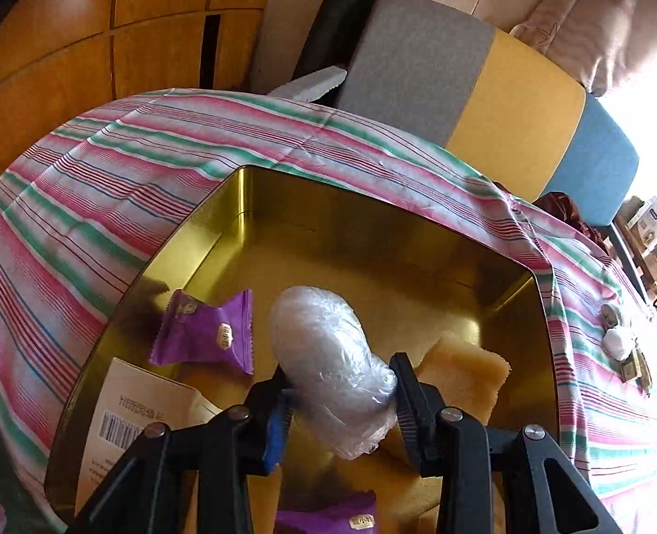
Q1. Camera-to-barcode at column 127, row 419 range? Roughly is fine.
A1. Around 0.09 metres.

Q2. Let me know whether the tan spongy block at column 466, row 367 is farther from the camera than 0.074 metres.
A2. Yes.

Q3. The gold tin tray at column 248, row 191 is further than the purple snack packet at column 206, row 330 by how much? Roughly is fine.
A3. Around 0.09 metres.

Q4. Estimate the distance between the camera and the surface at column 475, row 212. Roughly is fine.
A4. Around 0.34 metres.

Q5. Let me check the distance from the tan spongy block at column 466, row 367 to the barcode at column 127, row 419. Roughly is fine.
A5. Around 0.18 metres.

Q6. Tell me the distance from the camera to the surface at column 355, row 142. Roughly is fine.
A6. Around 0.37 metres.

